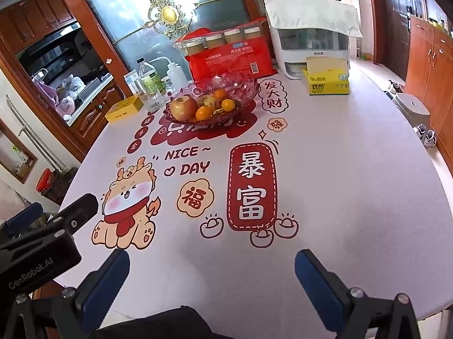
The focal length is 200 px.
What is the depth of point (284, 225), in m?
0.308
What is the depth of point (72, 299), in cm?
6.3
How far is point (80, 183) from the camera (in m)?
0.600
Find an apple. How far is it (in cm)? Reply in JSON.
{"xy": [182, 107], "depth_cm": 42.3}
